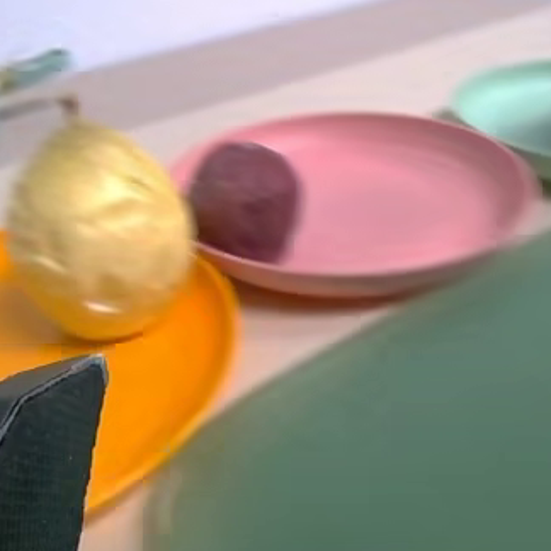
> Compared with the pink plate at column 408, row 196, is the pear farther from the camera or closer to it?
closer
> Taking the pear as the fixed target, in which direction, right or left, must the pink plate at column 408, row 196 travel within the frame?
left
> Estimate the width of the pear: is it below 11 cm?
yes
